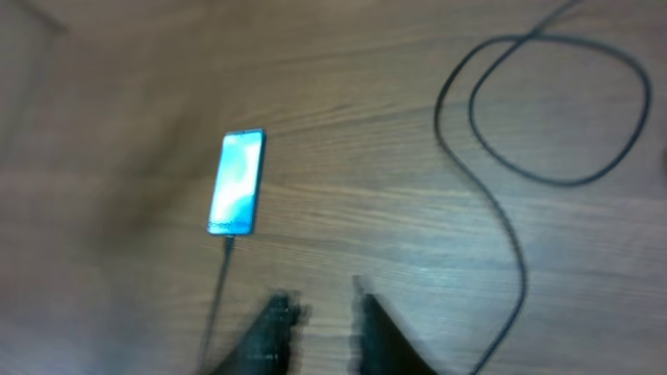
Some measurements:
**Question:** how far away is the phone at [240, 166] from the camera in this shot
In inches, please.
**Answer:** 20.1 inches

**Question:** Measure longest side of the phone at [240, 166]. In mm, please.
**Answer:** 161 millimeters

